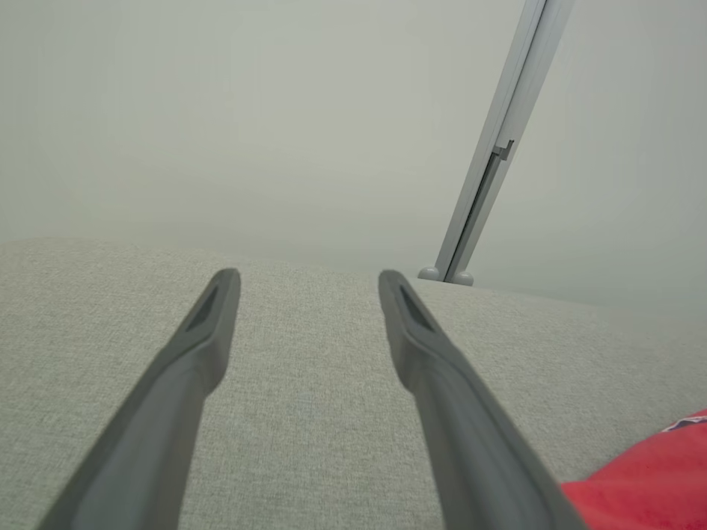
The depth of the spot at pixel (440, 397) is 71 mm.
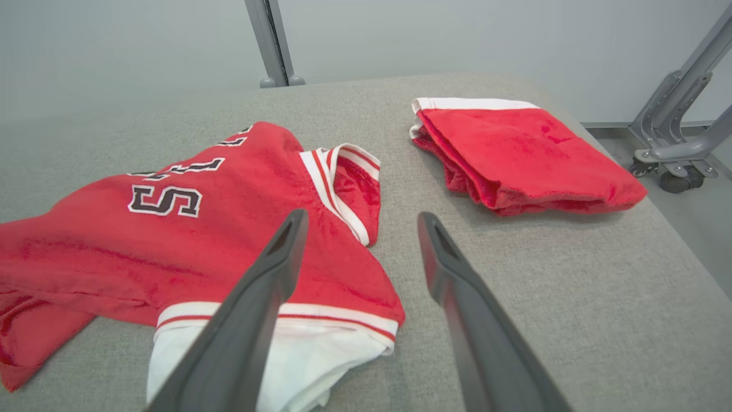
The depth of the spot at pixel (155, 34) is 578 mm.
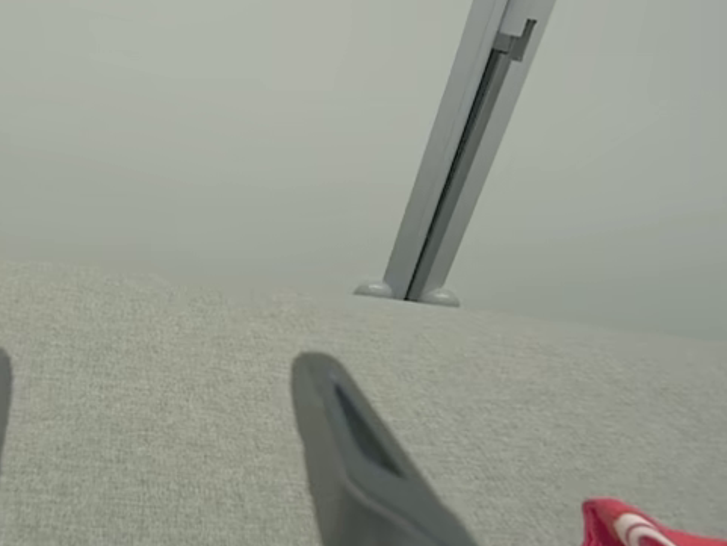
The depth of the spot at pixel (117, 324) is 353 mm.
